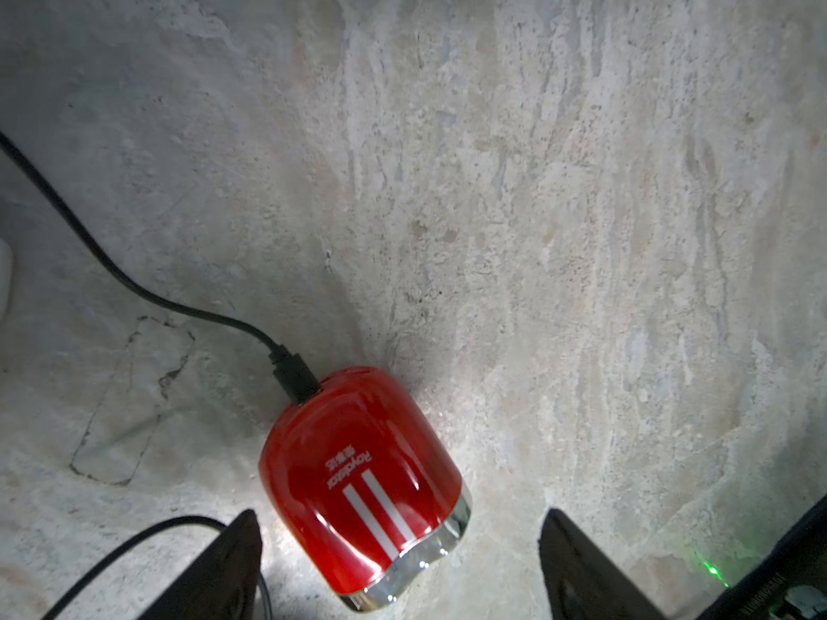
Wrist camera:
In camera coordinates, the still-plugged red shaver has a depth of 108 mm.
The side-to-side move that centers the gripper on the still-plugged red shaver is 12 mm left.
